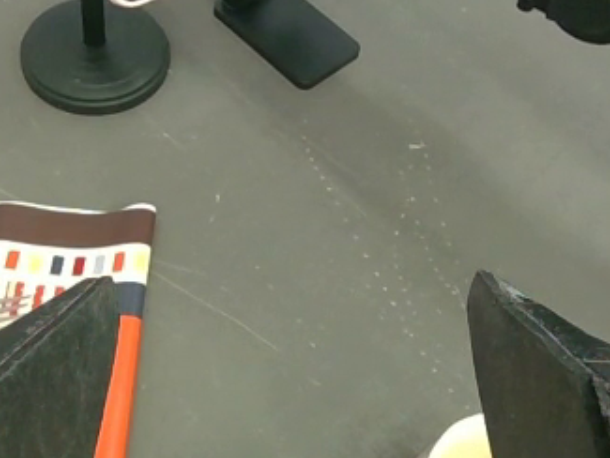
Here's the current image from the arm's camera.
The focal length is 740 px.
(1) Estimate the camera's range to the spot at pixel (226, 4).
Solution: ~60.5cm
(2) Give the 3D distance separating the spot at pixel (329, 406) and the spot at pixel (160, 329).
Solution: ~11.5cm
(3) How far apart, point to point, are the spot at pixel (226, 4) and the spot at pixel (134, 23)?
Solution: ~8.2cm
(4) Determine the distance from the spot at pixel (299, 305) to the spot at pixel (601, 237).
Solution: ~23.9cm
(5) depth from camera for the spot at pixel (329, 406)
Solution: ~45.5cm
(6) Say the depth of the spot at pixel (160, 329).
Solution: ~46.2cm
(7) Of the spot at pixel (134, 23) and the spot at pixel (190, 357), which is a longer way from the camera?
Solution: the spot at pixel (134, 23)
